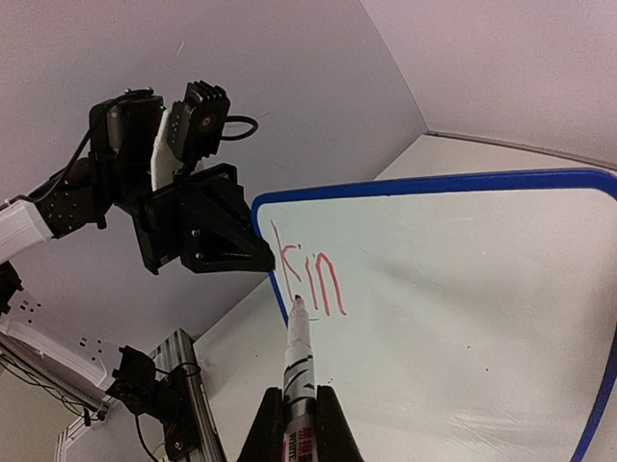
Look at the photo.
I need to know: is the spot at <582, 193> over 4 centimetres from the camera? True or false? True
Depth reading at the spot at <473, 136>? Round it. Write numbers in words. Sixty-four centimetres
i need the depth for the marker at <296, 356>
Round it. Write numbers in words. Ten centimetres
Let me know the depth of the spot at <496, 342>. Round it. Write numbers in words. Twelve centimetres
